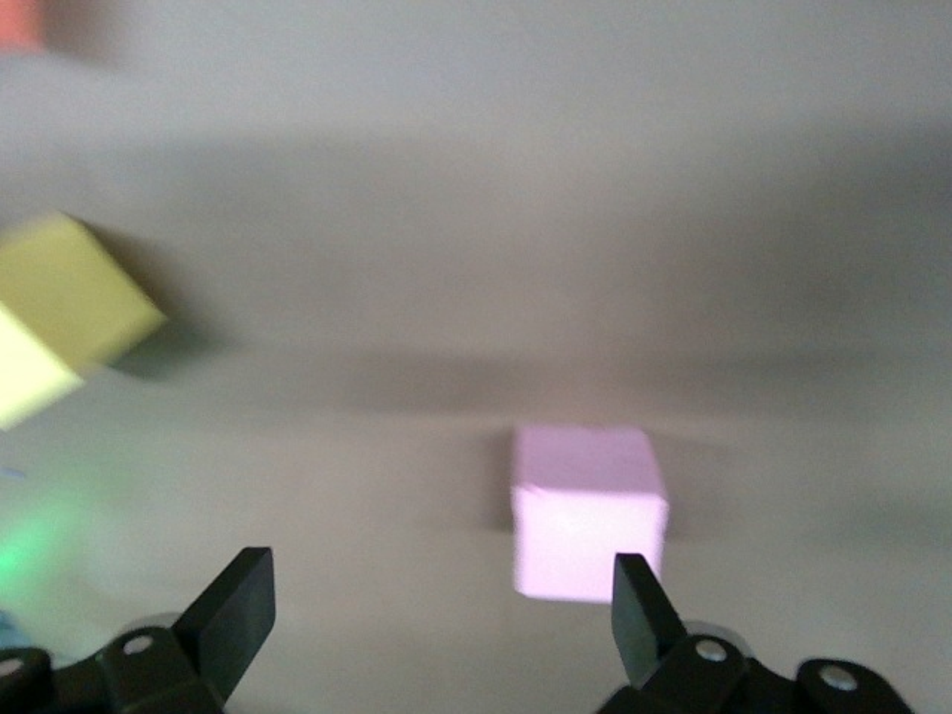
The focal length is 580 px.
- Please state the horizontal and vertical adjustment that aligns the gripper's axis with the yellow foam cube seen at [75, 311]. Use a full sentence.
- To face the yellow foam cube seen at [75, 311] head-on, the hand should translate 6.7 inches left and 3.0 inches up.
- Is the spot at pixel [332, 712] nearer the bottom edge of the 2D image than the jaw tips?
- Yes.
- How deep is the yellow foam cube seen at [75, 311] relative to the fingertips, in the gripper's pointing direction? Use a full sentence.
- The approach-axis offset between the TCP and the yellow foam cube seen at [75, 311] is 3.9 inches.
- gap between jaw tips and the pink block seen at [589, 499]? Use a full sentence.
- Right now, the pink block seen at [589, 499] is 3.9 inches from the gripper tips.
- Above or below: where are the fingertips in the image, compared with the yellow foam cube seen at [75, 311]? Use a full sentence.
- In the image, the fingertips are below the yellow foam cube seen at [75, 311].
